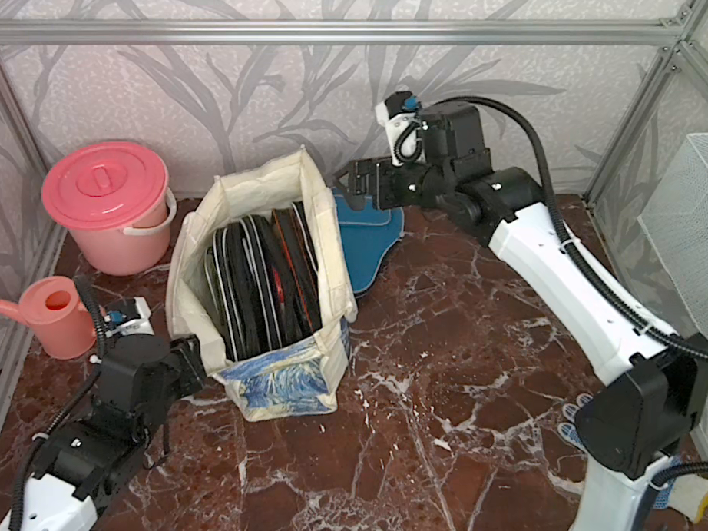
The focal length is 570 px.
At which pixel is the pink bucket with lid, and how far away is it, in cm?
(117, 201), 97.4 cm
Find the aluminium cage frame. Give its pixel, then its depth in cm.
(46, 210), 96.4 cm
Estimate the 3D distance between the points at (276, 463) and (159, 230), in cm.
44.3
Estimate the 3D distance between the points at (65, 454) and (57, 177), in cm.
59.5
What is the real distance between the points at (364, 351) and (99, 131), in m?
0.681
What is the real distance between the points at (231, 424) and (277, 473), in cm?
10.8
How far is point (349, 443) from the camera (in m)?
0.890
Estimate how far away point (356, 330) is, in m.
1.018
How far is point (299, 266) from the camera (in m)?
0.898
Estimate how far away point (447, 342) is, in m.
1.006
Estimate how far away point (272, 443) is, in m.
0.889
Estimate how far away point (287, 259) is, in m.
0.920
